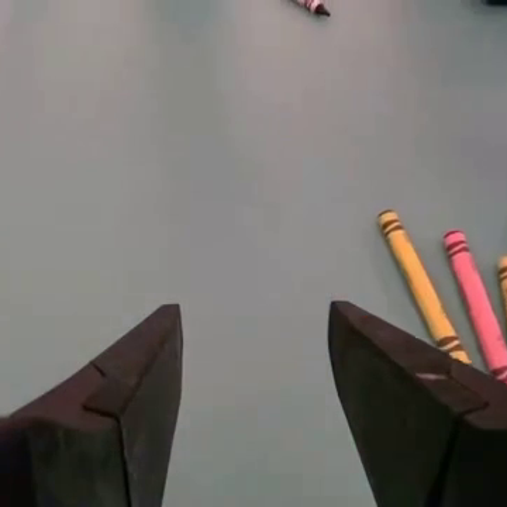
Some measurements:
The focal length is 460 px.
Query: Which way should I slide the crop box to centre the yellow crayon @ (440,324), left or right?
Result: Right
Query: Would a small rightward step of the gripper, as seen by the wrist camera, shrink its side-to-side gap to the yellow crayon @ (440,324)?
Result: Yes
